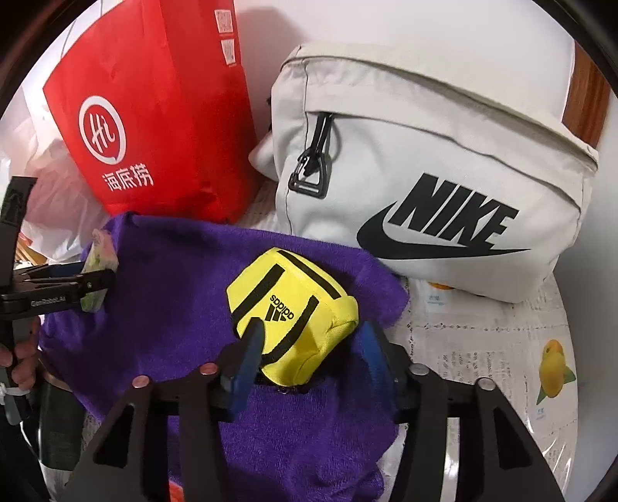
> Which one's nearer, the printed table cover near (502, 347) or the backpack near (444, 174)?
The backpack.
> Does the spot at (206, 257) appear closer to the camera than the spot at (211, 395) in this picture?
Nope.
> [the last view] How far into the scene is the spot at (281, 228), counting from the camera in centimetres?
22.2 centimetres.
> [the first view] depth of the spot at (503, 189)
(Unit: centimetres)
12.0 centimetres.
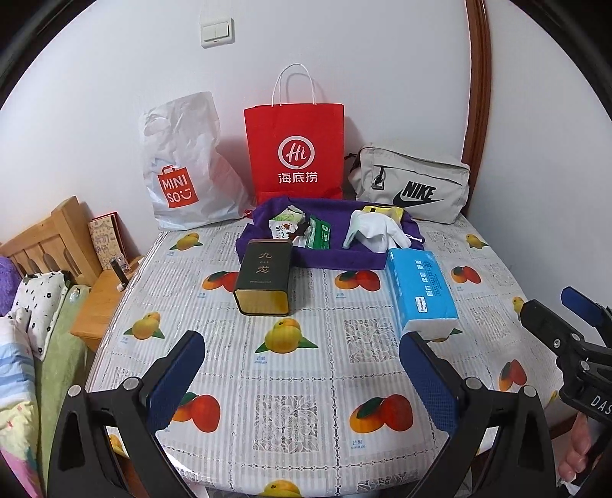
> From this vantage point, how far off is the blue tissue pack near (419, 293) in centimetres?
31.2 centimetres.
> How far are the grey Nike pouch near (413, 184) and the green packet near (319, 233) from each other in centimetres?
28.6 centimetres.
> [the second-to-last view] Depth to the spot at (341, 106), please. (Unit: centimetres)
13.6 centimetres.
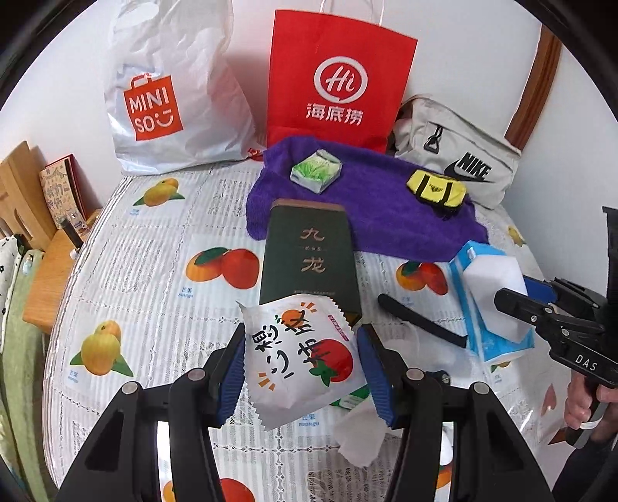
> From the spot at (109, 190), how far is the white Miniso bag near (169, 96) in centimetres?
31.9 centimetres.
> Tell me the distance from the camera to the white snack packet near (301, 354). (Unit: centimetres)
10.6 centimetres.
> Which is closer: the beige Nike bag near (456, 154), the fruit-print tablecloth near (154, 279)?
The fruit-print tablecloth.
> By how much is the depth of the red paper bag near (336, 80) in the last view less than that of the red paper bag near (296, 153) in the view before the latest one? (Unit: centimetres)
21.8 centimetres.
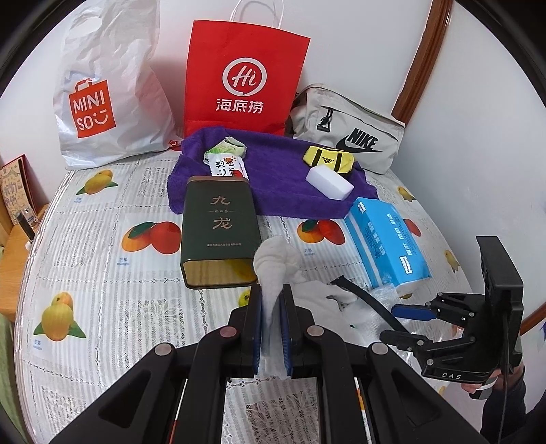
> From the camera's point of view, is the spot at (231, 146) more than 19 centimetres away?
Yep.
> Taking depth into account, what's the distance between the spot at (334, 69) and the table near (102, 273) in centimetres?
69.6 centimetres.
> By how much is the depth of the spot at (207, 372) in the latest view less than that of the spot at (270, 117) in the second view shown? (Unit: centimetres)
39.1 centimetres.
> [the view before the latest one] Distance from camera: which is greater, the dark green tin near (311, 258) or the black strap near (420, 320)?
The black strap.
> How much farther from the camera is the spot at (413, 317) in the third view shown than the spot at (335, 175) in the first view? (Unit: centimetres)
8.4 centimetres.
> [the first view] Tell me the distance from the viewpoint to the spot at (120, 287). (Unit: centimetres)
20.3 centimetres.
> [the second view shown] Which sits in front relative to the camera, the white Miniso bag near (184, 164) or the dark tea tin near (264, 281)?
The dark tea tin.
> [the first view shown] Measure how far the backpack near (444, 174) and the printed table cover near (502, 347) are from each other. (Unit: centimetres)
16.3 centimetres.
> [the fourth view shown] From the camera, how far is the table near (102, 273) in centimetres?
19.0 centimetres.
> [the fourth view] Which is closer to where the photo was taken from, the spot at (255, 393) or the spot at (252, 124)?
The spot at (255, 393).
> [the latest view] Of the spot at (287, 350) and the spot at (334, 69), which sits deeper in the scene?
The spot at (334, 69).
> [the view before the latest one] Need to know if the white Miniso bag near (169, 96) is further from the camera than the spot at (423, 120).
Nope.
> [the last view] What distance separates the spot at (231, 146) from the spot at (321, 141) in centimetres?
23.0 centimetres.
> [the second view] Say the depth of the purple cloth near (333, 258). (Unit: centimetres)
42.4 centimetres.
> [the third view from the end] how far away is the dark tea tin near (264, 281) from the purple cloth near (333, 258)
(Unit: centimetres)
14.8 centimetres.
